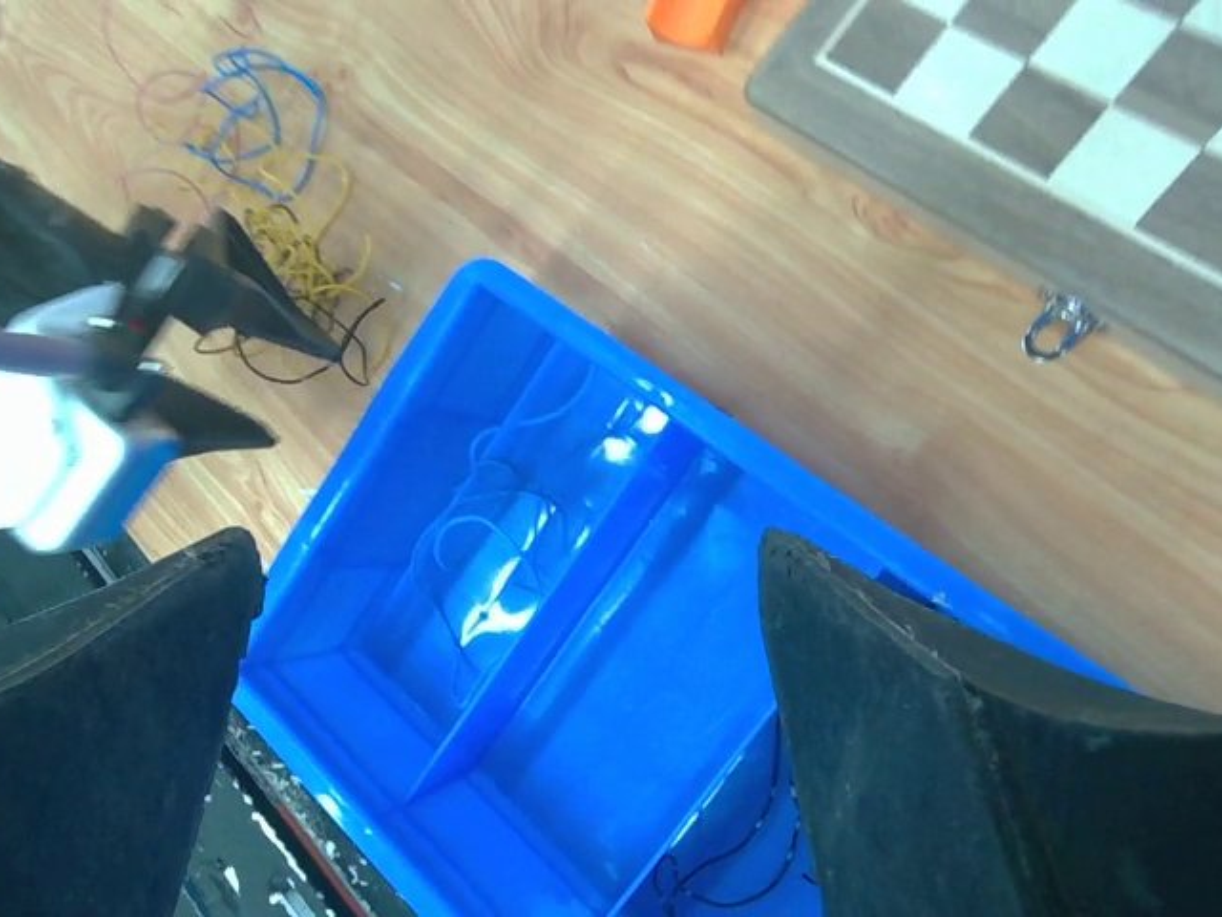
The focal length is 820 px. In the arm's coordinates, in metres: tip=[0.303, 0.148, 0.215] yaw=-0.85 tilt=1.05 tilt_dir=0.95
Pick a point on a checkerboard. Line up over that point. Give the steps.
Checkerboard: pixel (1161, 106)
Going straight down, the gripper lands at: (705, 557)
Offset right in the image ≈ 0.158 m
Offset up in the image ≈ 0.145 m
Image right, in the arm's axes = (cos(yaw), sin(yaw)) = (cos(-0.85), sin(-0.85)) = (0.660, -0.751)
Image up, in the arm's axes = (-sin(yaw), cos(yaw)) = (0.751, 0.660)
Move = offset right × image right + offset up × image up = 0.158 × (0.660, -0.751) + 0.145 × (0.751, 0.660) = (0.213, -0.023) m
Goal = tip + move = (0.303, 0.148) + (0.213, -0.023) = (0.516, 0.125) m
Distance to move = √(0.213² + (-0.023)²) = 0.214 m
Already lined up (within 0.02 m)? 0.214 ≥ 0.02, so no
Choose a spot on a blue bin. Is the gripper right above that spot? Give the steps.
Blue bin: pixel (503, 692)
Going straight down, the gripper lands at: (705, 557)
Offset right in the image ≈ -0.078 m
Offset up in the image ≈ -0.054 m
Image right, in the arm's axes = (cos(yaw), sin(yaw)) = (cos(-0.85), sin(-0.85)) = (0.660, -0.751)
Image up, in the arm's axes = (-sin(yaw), cos(yaw)) = (0.751, 0.660)
Move = offset right × image right + offset up × image up = -0.078 × (0.660, -0.751) + (-0.054) × (0.751, 0.660) = (-0.092, 0.023) m
Goal = tip + move = (0.303, 0.148) + (-0.092, 0.023) = (0.211, 0.171) m
Distance to move = √((-0.092)² + 0.023²) = 0.095 m
Lined up (within 0.02 m)? 0.095 ≥ 0.02, so no
